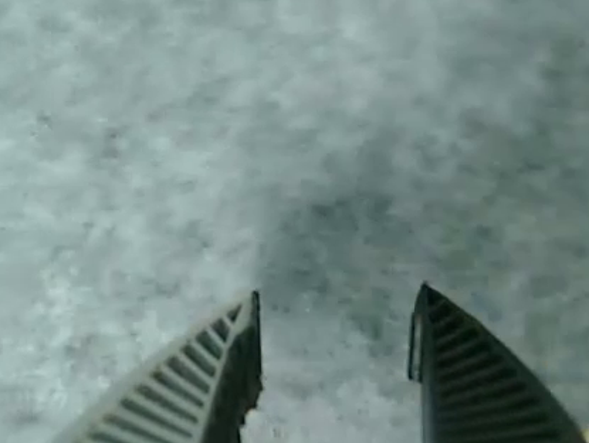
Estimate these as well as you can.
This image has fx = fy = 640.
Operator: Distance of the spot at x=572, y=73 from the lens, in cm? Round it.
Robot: 12 centimetres
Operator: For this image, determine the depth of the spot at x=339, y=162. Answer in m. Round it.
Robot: 0.13 metres
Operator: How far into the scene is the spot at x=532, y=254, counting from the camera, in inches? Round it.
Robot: 5 inches
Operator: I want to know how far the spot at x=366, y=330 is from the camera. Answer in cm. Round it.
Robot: 14 centimetres
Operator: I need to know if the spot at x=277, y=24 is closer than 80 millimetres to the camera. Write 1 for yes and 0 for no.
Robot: 0
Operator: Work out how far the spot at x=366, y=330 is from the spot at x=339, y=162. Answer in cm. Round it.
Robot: 4 centimetres
